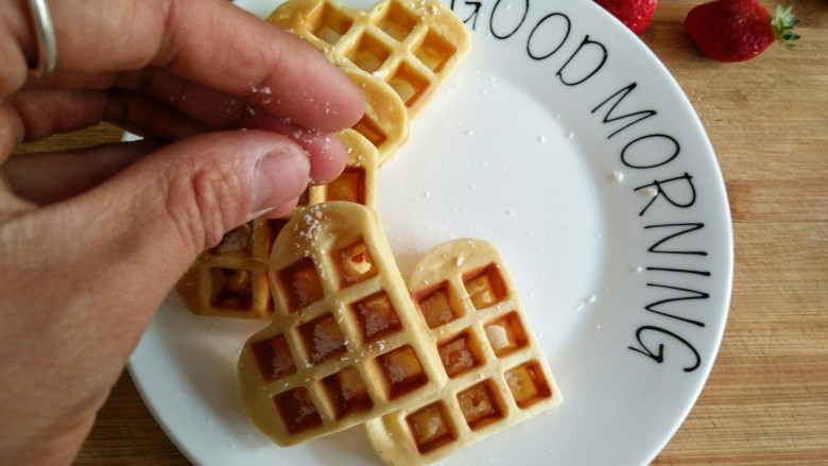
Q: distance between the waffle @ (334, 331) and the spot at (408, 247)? 4.7 cm
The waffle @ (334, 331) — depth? 33.7 cm
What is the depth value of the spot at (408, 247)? 36.7 cm
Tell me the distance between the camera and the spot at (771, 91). 41.3 cm
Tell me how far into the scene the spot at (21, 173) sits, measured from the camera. 29.8 cm
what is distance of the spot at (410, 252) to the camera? 36.6 cm
